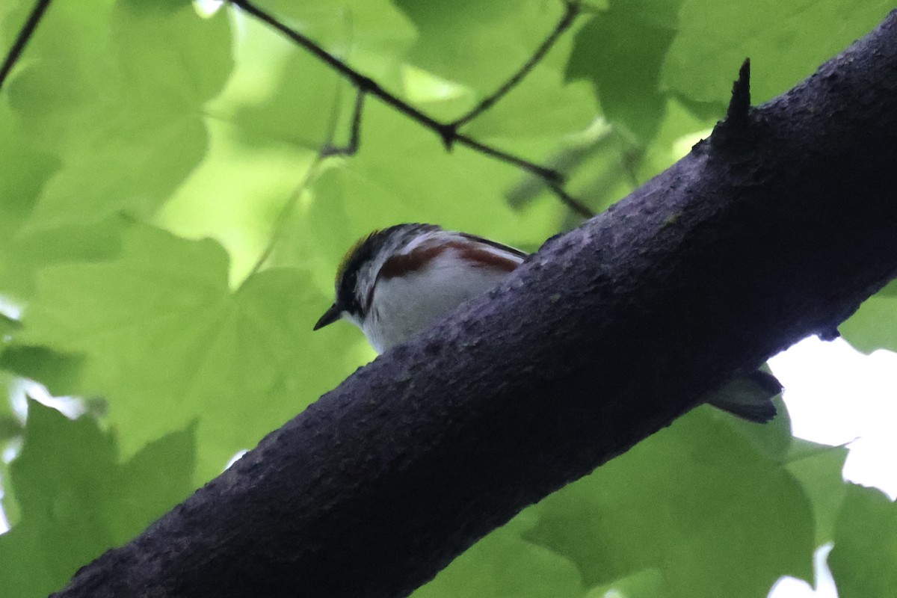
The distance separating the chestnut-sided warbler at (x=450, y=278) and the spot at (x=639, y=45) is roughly 7 cm.
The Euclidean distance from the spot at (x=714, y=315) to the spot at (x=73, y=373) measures 14 cm.
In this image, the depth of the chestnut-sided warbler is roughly 30 cm.
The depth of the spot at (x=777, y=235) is 22 cm.
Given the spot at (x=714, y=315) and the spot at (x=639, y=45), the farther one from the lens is the spot at (x=639, y=45).
